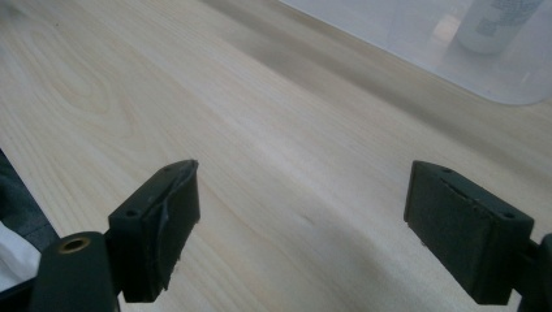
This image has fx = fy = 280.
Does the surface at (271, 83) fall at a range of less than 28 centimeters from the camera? Yes
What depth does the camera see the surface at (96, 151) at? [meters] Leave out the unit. 0.175
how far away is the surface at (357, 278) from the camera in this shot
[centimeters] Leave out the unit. 12.9
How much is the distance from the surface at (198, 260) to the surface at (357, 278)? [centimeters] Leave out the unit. 7.7
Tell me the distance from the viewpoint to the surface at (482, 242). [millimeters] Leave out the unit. 67
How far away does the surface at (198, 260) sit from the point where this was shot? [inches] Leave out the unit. 5.5
